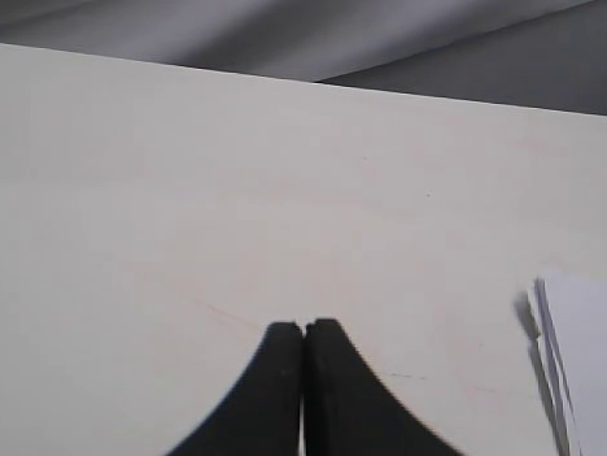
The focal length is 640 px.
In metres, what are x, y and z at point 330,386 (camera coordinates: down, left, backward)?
(0.023, -0.004, -0.091)

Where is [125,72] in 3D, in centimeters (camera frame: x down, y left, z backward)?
(-16.4, 18.8, -67.1)

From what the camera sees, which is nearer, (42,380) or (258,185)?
(42,380)

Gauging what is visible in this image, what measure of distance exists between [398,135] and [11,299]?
366 mm

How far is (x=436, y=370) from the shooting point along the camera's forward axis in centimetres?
36.8

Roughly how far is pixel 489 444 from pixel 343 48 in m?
0.818

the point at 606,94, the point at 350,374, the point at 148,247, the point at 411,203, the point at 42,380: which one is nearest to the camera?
the point at 350,374

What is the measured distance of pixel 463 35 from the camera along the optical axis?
3.374ft

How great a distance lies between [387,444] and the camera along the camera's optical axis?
0.247 feet

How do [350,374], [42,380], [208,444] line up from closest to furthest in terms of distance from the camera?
1. [208,444]
2. [350,374]
3. [42,380]

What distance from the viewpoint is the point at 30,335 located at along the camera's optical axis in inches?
14.28

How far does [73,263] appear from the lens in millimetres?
416

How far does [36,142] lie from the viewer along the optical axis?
53.4 cm

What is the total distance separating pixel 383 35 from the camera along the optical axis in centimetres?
103.0

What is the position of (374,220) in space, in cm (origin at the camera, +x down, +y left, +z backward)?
(-0.6, -5.4, -48.5)

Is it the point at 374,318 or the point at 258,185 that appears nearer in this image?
the point at 374,318

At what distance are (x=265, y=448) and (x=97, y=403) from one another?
283 millimetres

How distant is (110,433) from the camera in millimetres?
317

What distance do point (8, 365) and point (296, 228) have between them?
8.26 inches

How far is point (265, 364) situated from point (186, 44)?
3.224 feet

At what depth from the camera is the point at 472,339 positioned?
39.0cm

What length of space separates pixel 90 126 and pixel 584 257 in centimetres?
41.9

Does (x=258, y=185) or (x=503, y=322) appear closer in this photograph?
(x=503, y=322)
